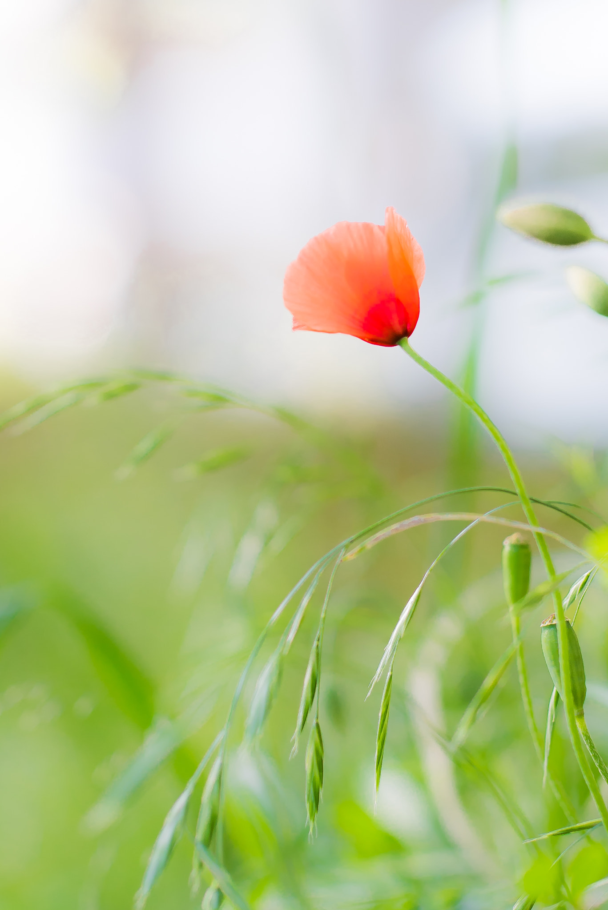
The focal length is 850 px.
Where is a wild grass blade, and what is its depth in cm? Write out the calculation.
Pixel: (461, 518)
Edges: (350, 551), (591, 556)
Span in pixels = √((591 − 350)² + (556 − 551)²) = 241 px
Real span ≈ 4.4 cm
Depth = focal length × real span / span in pixels = 850 × 4.4 / 241 = 15.5 cm
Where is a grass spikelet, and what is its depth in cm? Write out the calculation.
Pixel: (383, 726)
Edges: (376, 796), (391, 664)
Span in pixels = √((391 − 376)² + (796 − 664)²) = 133 px
Real span ≈ 2.3 cm
Depth = focal length × real span / span in pixels = 850 × 2.3 / 133 = 14.7 cm
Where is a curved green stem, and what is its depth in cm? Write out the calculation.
Pixel: (532, 720)
Edges: (509, 605), (570, 824)
Span in pixels = √((570 − 509)² + (824 − 605)²) = 227 px
Real span ≈ 4.4 cm
Depth = focal length × real span / span in pixels = 850 × 4.4 / 227 = 16.5 cm
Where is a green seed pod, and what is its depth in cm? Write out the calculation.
Pixel: (573, 660)
Edges: (548, 617), (581, 713)
Span in pixels = √((581 − 548)² + (713 − 617)²) = 102 px
Real span ≈ 1.9 cm
Depth = focal length × real span / span in pixels = 850 × 1.9 / 102 = 15.8 cm
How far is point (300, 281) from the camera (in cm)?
16.9
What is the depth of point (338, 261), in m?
0.166
